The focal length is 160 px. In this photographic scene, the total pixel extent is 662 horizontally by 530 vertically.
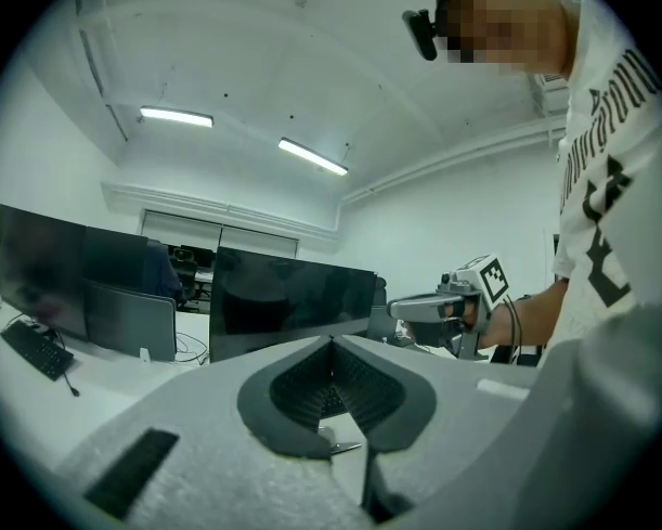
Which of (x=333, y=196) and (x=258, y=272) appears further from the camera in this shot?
(x=333, y=196)

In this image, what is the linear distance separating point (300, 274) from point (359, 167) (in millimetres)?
3429

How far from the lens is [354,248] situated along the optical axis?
3.628 meters

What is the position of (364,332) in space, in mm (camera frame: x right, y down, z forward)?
(152, 306, 710)

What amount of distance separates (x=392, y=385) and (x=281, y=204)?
371.0 centimetres

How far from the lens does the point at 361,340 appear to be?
103 millimetres

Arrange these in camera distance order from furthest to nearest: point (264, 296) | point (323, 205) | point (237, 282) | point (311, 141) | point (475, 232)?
point (323, 205), point (311, 141), point (475, 232), point (264, 296), point (237, 282)

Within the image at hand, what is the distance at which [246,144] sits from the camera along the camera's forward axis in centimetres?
250.5

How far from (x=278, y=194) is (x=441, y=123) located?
3.255 m

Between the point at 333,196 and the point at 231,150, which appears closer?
the point at 231,150

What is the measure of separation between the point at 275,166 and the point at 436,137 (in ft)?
10.293

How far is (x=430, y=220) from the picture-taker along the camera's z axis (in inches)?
89.28

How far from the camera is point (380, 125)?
2000 mm

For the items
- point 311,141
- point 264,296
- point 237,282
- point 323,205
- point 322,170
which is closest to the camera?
point 237,282

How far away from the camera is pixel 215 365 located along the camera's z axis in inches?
2.39

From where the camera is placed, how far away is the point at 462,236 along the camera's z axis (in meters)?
1.869

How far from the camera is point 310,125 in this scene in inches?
84.82

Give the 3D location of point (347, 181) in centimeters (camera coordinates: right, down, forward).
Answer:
(39.3, -200.1, 362.4)

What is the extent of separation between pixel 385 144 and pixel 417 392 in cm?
333.4

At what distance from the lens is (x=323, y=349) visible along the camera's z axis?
0.097 metres

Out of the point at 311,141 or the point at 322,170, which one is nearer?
the point at 311,141

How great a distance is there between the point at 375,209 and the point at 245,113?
299.0cm

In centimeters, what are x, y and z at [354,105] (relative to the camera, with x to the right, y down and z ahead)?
(34.6, -226.2, 172.3)
